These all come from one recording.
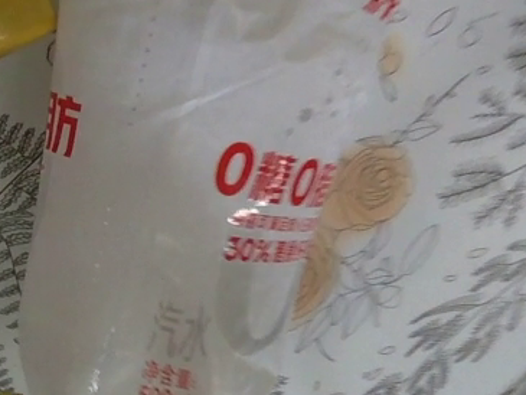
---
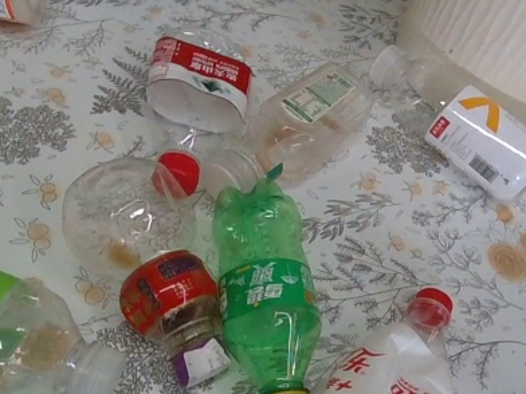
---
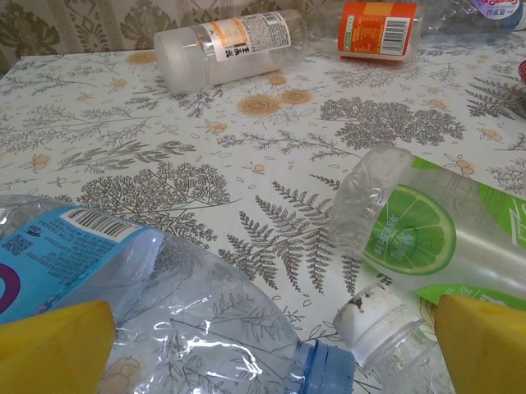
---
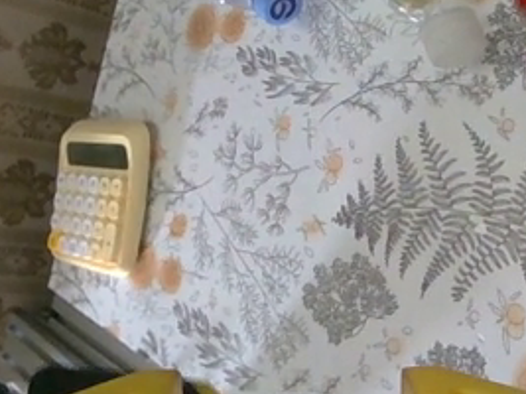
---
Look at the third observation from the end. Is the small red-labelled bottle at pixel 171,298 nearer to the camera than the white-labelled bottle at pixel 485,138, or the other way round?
the small red-labelled bottle
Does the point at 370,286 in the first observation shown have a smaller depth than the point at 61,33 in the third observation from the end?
yes
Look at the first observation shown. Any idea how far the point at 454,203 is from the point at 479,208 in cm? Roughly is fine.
1cm
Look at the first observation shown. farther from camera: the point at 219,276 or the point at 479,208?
the point at 479,208
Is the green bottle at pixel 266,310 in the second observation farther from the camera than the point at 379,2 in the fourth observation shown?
no
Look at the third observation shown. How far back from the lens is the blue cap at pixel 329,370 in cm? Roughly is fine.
11cm
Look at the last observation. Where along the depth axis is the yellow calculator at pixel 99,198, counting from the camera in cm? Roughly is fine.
67cm
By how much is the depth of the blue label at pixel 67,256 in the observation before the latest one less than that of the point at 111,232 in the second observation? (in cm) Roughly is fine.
17cm
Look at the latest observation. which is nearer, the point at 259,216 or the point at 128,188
the point at 259,216
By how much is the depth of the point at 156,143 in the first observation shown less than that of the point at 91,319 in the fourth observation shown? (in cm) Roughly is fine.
58cm
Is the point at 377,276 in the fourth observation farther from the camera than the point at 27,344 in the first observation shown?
yes
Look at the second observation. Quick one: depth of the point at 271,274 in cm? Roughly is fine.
31cm
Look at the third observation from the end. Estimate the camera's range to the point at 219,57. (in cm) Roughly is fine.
47cm
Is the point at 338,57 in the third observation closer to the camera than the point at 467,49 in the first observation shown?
no
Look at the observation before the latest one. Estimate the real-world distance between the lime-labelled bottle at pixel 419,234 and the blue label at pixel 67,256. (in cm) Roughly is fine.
16cm
